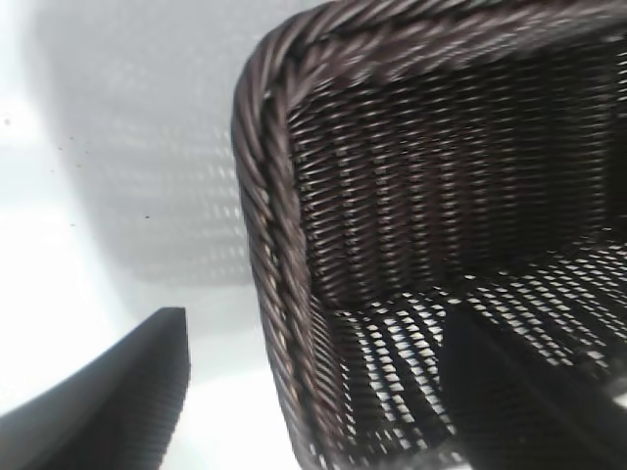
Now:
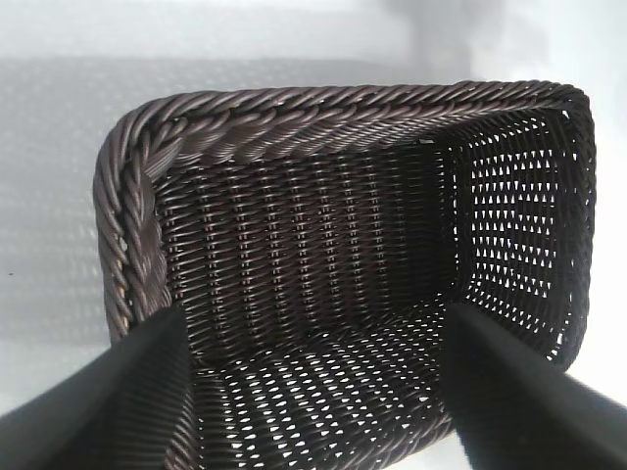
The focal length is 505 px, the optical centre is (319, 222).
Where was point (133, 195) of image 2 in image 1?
[277, 141]
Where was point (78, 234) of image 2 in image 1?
[208, 173]
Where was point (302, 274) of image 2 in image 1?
[446, 212]
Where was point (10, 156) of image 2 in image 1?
[135, 91]
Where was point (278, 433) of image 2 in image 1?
[427, 386]
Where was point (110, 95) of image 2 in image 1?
[230, 13]
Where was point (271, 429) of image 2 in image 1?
[419, 381]
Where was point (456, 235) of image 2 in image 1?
out of view
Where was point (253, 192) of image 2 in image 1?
[391, 119]
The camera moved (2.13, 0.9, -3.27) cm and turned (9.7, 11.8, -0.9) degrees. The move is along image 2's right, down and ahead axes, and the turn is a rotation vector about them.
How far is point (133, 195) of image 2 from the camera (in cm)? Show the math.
Match in image 1: (277, 141)
Lens distortion: small
Corrected for the turn = (277, 141) rotated by (-9.7, -11.8, 0.9) degrees = (171, 225)
Shift in x = 171 − 133 = 38 px
Pixels from centre = 171 − 319 = -148 px
Depth = (focal length × move right − pixels from centre × move ahead) / shift = (505 × 2.13 − (-148) × (-3.27)) / 38 = (1075.65 − 483.96) / 38 = 591.69 / 38 = 15.6 cm
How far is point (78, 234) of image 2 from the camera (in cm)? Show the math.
Match in image 1: (208, 173)
Lens distortion: small
Corrected for the turn = (208, 173) rotated by (-9.7, -11.8, 0.9) degrees = (92, 256)
Shift in y = 256 − 234 = 22 px
Pixels from centre = 256 − 222 = 34 px
Depth = (focal length × move down − pixels from centre × move ahead) / shift = (505 × 0.9 − 34 × (-3.27)) / 22 = (454.5 − (-111.18)) / 22 = 565.68 / 22 = 25.7 cm
